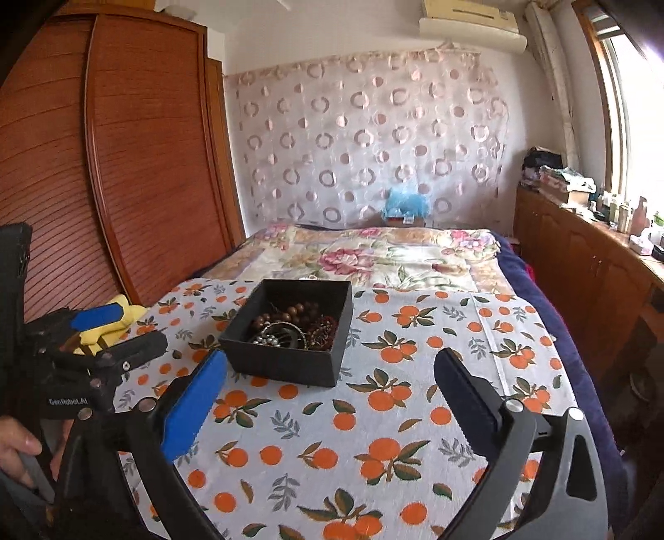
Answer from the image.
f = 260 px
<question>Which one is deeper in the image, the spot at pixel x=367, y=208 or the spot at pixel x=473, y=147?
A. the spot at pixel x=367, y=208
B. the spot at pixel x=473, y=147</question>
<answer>A</answer>
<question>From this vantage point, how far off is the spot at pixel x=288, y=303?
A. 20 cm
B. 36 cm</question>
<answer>B</answer>
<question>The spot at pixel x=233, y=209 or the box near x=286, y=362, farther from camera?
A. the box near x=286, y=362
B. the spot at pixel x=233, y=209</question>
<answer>B</answer>
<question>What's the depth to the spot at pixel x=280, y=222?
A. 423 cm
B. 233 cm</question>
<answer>B</answer>
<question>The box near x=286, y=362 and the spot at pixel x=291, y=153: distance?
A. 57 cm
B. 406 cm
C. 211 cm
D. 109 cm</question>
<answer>C</answer>
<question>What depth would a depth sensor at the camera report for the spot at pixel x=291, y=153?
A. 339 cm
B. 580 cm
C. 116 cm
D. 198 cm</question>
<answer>D</answer>
